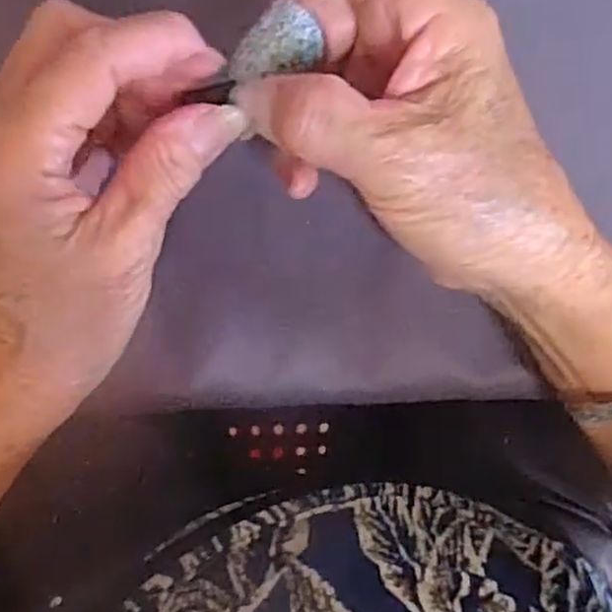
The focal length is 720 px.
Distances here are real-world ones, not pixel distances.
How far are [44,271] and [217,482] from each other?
0.213 m

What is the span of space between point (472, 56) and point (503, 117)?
1.9 centimetres

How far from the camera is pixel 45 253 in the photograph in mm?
201

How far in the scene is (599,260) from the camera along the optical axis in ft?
0.772

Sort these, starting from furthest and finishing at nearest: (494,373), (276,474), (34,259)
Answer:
(276,474) > (494,373) > (34,259)

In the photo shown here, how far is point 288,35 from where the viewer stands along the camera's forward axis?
0.241 metres

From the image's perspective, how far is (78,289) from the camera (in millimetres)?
207

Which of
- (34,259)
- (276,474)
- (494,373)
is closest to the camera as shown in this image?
(34,259)

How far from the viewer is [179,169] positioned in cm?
22.3

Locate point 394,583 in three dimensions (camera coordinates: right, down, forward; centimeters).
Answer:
(3.4, 11.0, 27.5)

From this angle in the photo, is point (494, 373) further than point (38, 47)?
Yes

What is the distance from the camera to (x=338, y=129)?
0.211 metres

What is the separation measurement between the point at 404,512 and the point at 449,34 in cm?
19.6

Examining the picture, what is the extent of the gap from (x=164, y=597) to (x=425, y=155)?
0.646 ft

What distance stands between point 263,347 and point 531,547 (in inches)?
6.36

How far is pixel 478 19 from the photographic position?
22.3 centimetres

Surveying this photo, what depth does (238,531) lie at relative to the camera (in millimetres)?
296

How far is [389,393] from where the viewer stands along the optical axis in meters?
0.301

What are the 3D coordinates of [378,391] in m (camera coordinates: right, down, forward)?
(0.030, 0.037, 0.300)

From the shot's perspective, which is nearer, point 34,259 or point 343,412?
point 34,259

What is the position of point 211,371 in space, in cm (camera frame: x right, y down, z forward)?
(-3.8, 2.7, 28.1)
